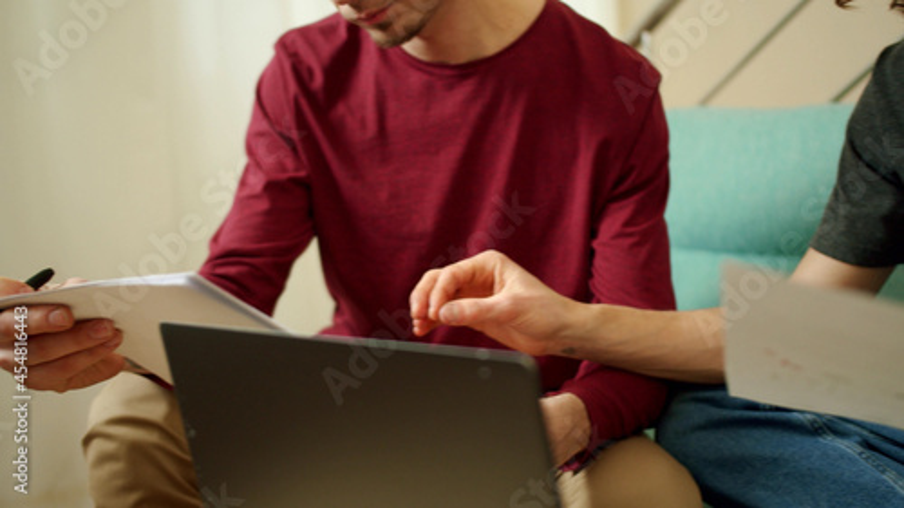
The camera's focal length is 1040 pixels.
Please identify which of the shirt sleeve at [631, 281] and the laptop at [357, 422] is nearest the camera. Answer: the laptop
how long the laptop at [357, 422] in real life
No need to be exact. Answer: about 291 mm
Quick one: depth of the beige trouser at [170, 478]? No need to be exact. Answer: about 1093 mm
